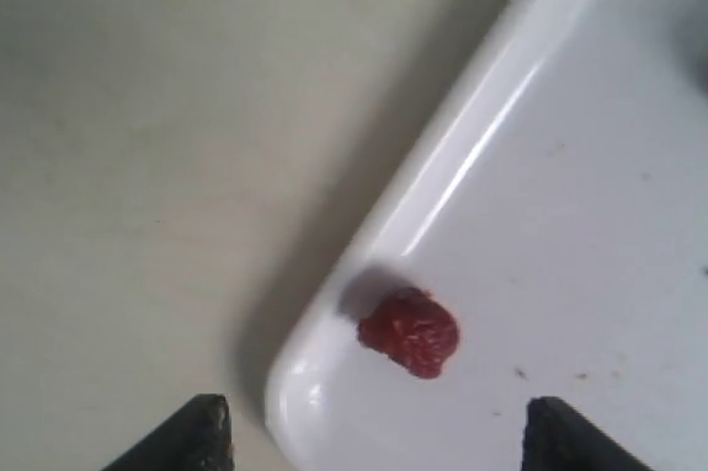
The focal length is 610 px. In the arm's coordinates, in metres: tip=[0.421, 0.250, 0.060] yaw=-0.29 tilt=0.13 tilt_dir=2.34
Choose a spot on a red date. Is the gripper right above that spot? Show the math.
Red date: pixel (408, 330)
Where the gripper would land: (394, 325)
Offset right in the picture: about 0.003 m
Offset up in the picture: about -0.001 m
Picture right, in the arm's axes = (cos(yaw), sin(yaw)) = (cos(-0.29), sin(-0.29)) = (0.958, -0.286)
Picture up, in the arm's axes = (-sin(yaw), cos(yaw)) = (0.286, 0.958)
Move = offset right * picture right + offset up * picture up = 0.003 * (0.958, -0.286) + (-0.001) * (0.286, 0.958) = (0.003, -0.002) m
Target = tip + move = (0.421, 0.250) + (0.003, -0.002) = (0.424, 0.248) m
Distance to move = sqrt(0.003^2 + (-0.002)^2) = 0.004 m
Lined up (within 0.02 m)? 0.004 < 0.02, so yes
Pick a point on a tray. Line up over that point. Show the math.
Tray: pixel (600, 246)
Where the gripper would land: (394, 325)
Offset right in the picture: about 0.060 m
Offset up in the picture: about 0.021 m
Picture right, in the arm's axes = (cos(yaw), sin(yaw)) = (cos(-0.29), sin(-0.29)) = (0.958, -0.286)
Picture up, in the arm's axes = (-sin(yaw), cos(yaw)) = (0.286, 0.958)
Move = offset right * picture right + offset up * picture up = 0.060 * (0.958, -0.286) + 0.021 * (0.286, 0.958) = (0.063, 0.003) m
Target = tip + move = (0.421, 0.250) + (0.063, 0.003) = (0.484, 0.253) m
Distance to move = sqrt(0.063^2 + 0.003^2) = 0.063 m
Already lined up (within 0.02 m)? 0.063 >= 0.02, so no
